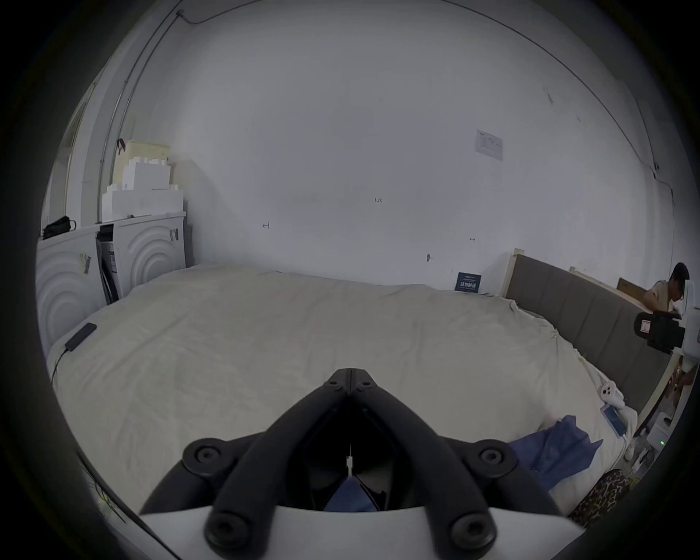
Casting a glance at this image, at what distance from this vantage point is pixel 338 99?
0.900 m

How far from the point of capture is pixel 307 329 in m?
0.611

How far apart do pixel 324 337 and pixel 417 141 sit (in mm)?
1126

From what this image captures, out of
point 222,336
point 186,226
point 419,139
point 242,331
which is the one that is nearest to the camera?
point 222,336

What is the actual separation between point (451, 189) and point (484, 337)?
84.7 cm

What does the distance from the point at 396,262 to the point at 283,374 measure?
923mm

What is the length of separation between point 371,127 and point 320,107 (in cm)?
32.7

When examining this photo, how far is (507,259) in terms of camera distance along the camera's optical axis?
1.132 metres

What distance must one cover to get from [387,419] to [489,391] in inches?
20.96

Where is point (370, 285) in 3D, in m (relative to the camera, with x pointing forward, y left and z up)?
(1.094, -0.104, -0.027)

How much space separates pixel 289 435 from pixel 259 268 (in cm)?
130.0

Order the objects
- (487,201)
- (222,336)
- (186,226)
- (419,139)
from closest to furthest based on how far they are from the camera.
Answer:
(222,336)
(419,139)
(487,201)
(186,226)

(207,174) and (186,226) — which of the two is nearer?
(207,174)

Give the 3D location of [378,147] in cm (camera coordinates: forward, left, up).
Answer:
(99.0, -15.7, 73.9)

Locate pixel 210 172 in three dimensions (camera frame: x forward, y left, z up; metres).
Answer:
(1.053, 0.944, 0.726)

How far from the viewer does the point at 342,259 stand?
3.893ft

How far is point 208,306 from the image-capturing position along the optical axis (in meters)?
0.638

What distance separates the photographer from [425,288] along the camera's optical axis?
1.123 metres

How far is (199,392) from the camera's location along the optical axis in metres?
0.312

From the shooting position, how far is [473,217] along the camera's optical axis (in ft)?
3.526

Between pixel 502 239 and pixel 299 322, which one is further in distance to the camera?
pixel 502 239

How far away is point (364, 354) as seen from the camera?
0.530m
